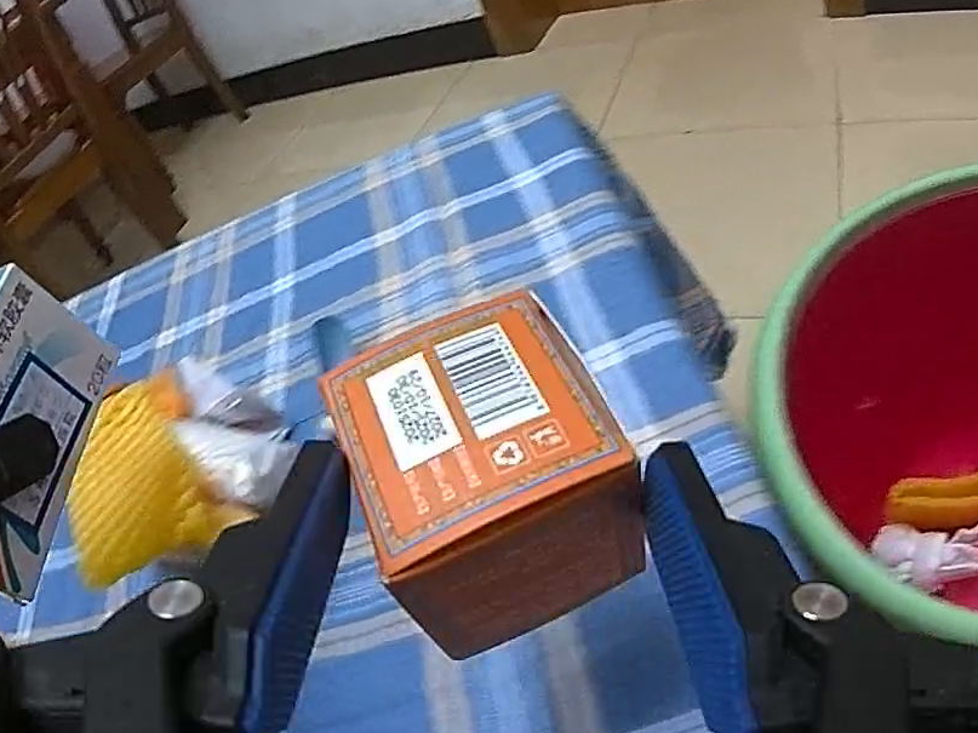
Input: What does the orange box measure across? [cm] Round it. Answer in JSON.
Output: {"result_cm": 4}
